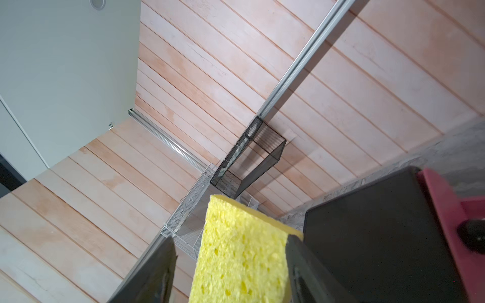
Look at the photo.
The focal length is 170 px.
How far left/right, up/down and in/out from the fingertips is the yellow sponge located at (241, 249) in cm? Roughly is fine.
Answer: right by 1; down by 2; forward by 1
